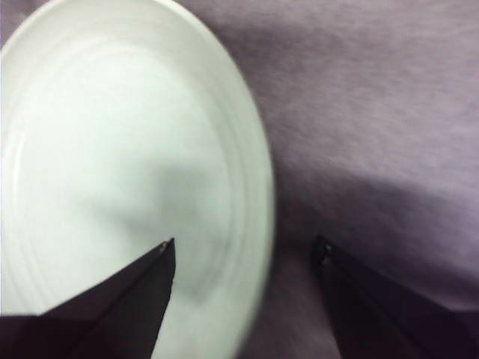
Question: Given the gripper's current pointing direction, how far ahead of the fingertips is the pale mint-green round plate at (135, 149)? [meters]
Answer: ~0.060 m

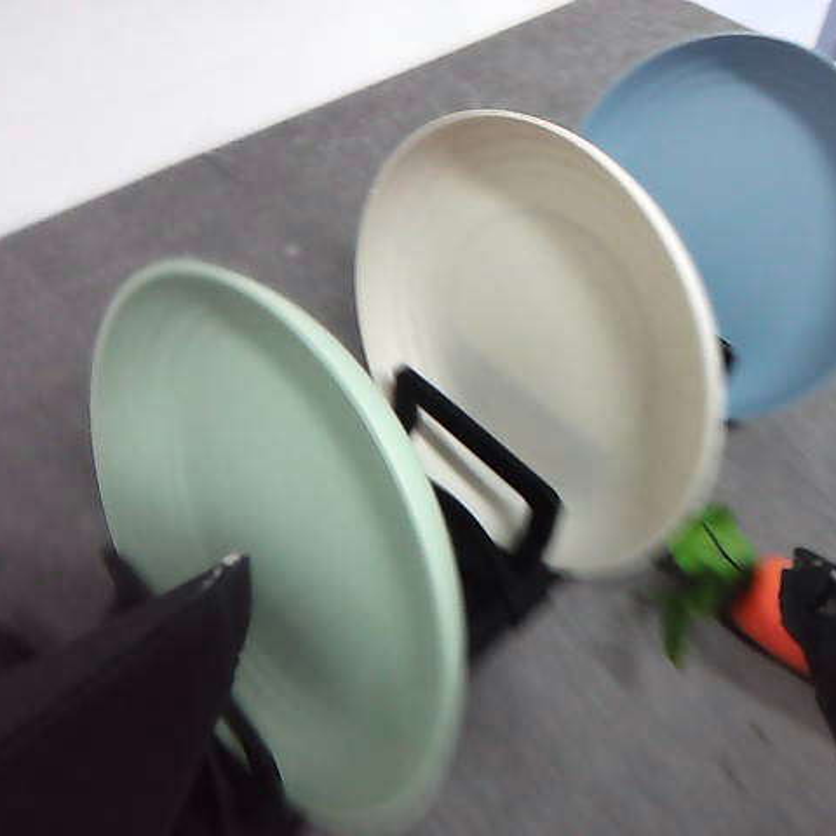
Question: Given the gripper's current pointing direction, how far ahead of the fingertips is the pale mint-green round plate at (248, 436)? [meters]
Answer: ~0.185 m

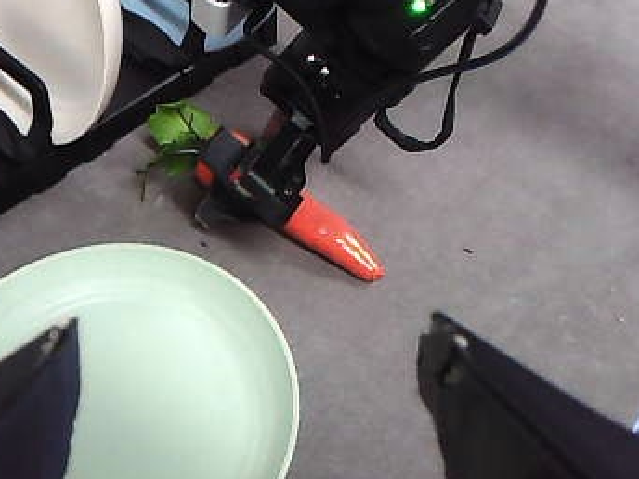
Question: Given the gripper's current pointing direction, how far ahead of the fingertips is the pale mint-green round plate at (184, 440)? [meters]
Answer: ~0.259 m

